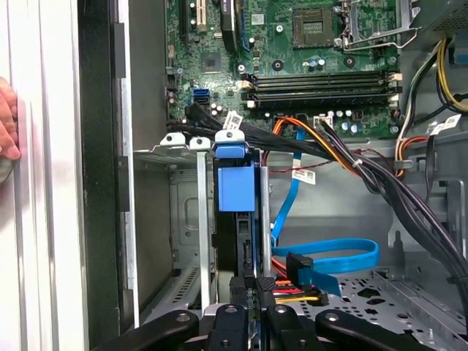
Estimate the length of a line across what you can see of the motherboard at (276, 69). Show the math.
Physical size: about 24.4 cm
Edge pixels: (167, 69), (398, 69)
Size in pixels = 398 - 167 = 231 px
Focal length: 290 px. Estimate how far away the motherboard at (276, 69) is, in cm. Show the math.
Distance from the camera = focal length * physical size / size in pixels = 290 * 24.4 / 231 = 30.6 cm
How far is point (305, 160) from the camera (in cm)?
30.4
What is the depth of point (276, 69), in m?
0.31
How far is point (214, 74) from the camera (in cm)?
31.3
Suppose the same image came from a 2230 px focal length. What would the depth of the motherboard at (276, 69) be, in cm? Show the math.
Distance from the camera = focal length * physical size / size in pixels = 2230 * 24.4 / 231 = 235.5 cm
